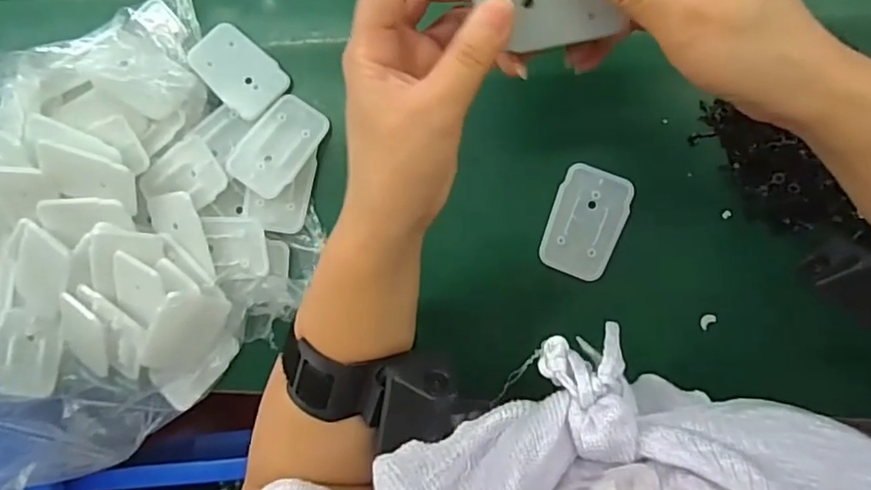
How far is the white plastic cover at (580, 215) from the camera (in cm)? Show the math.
Edge pixels: (605, 171), (566, 274)
Actual span: about 7.1 cm
Apparent span = sqrt((605 - 566)^2 + (274 - 171)^2) = 110 px
Focal length: about 580 px
Depth = focal length * actual span / apparent span = 580 * 7.1 / 110 = 37.4 cm
